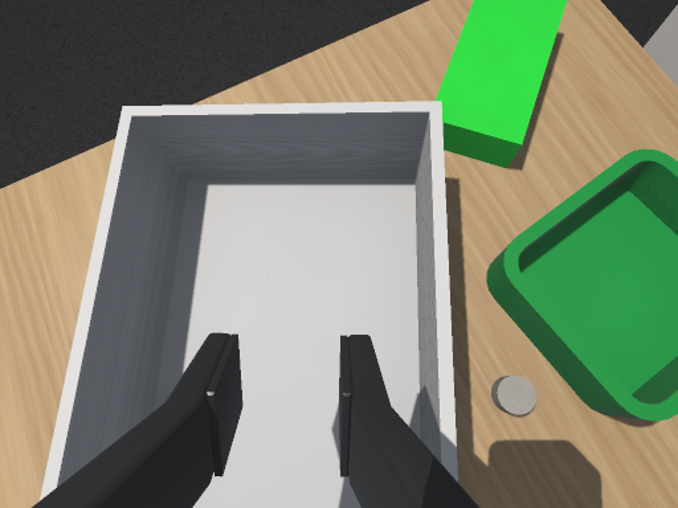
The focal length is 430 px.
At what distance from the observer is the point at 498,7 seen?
0.247 meters

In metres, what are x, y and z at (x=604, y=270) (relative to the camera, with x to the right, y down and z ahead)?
(0.136, 0.008, 0.221)

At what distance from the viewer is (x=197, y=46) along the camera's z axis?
1.239m

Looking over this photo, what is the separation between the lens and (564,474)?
19.8cm

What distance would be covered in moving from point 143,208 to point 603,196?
23.6 centimetres

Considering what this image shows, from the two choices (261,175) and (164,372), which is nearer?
(164,372)

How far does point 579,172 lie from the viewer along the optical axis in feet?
0.791

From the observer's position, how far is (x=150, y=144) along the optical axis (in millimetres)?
210

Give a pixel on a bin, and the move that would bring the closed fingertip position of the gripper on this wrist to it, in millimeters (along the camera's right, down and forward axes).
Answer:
[273, 273], offset (-22, -21, 116)

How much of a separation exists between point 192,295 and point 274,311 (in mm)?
46

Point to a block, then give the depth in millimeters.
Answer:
(497,77), 234 millimeters

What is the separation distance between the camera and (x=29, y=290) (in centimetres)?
24.3

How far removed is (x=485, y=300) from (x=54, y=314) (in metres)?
0.232

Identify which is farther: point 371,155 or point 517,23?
point 517,23

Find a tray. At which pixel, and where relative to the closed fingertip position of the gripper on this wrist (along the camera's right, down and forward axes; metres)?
(604,287), offset (0.147, -0.015, 0.101)

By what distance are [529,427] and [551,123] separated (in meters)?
0.168

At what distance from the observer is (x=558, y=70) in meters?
0.262

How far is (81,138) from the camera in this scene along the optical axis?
117.5cm

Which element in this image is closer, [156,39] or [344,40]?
[344,40]

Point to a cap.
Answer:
(514,394)

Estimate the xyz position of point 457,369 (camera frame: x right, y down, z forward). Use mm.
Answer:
(59, 57, 215)
